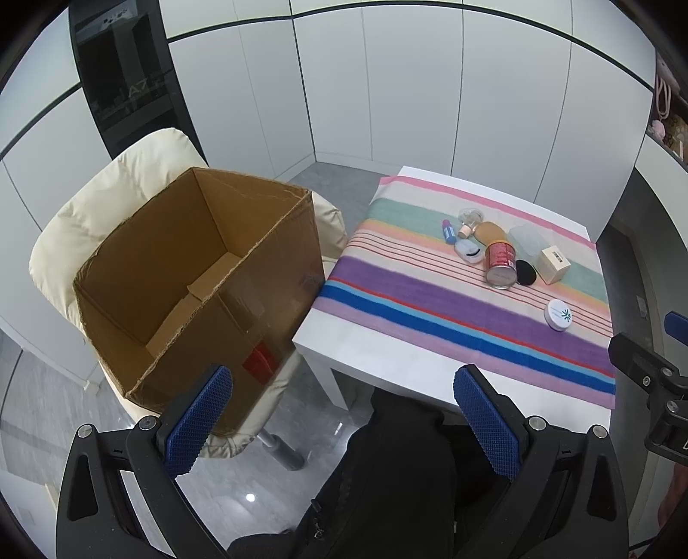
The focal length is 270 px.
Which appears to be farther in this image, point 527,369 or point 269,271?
point 527,369

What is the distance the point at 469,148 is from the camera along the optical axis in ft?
3.379

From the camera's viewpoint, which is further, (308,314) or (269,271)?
(308,314)

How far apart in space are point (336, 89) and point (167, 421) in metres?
1.564

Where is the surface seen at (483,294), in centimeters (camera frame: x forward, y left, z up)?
(37.9, -22.5, -0.6)

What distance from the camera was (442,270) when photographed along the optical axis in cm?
41.5

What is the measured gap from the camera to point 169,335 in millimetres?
422

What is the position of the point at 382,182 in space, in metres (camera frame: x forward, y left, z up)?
(0.609, -0.099, 0.267)

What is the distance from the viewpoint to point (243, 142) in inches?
43.03

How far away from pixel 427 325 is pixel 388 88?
1.227 metres

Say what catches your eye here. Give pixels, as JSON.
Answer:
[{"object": "cream padded chair", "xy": [108, 207]}]

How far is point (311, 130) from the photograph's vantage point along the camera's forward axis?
144.6 cm

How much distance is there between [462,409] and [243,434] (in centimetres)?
35.8

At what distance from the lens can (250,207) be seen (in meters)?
0.382

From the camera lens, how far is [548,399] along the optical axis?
10.38 inches

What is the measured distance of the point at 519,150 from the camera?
876 millimetres

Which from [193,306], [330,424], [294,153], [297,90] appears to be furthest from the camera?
[294,153]

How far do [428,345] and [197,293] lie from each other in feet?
1.407
